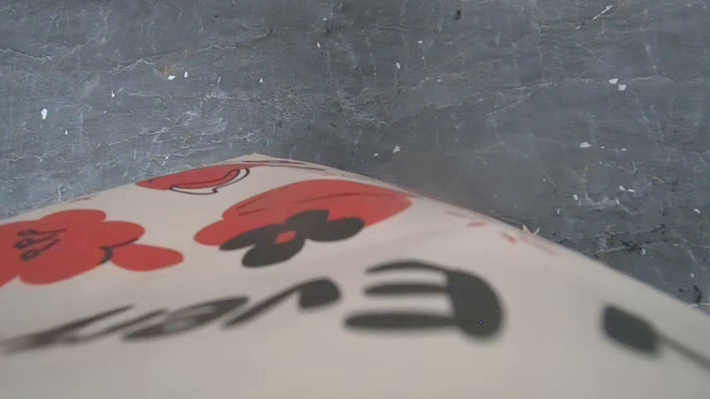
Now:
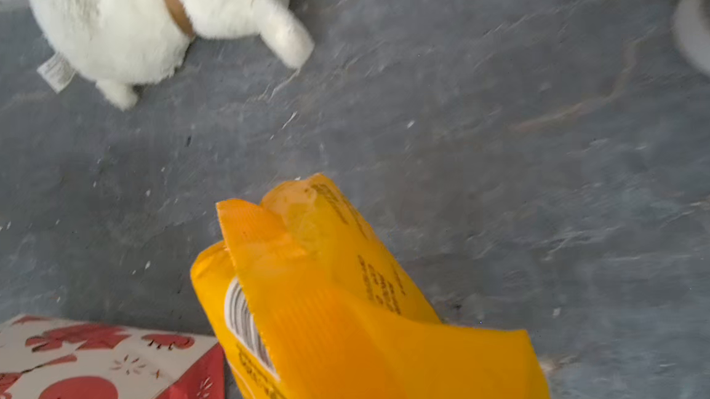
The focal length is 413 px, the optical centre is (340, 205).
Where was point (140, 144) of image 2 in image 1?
[387, 8]
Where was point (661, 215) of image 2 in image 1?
out of view
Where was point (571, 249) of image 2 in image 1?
out of view
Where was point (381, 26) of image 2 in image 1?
out of view
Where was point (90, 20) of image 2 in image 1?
out of view
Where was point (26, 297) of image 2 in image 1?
[211, 162]
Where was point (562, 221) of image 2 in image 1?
out of view
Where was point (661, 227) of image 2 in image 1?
out of view
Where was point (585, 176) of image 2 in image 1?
out of view
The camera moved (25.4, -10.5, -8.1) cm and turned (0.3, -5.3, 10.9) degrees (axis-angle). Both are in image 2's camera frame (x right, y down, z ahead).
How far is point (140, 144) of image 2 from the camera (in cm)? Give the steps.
In image 1: (387, 8)
Lens distortion: small, but non-square pixels can throw off triangulation
Depth by eye ~ 43.7 cm
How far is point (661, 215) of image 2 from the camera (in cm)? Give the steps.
In image 1: out of view, so can't triangulate
Depth by eye ~ 28.6 cm
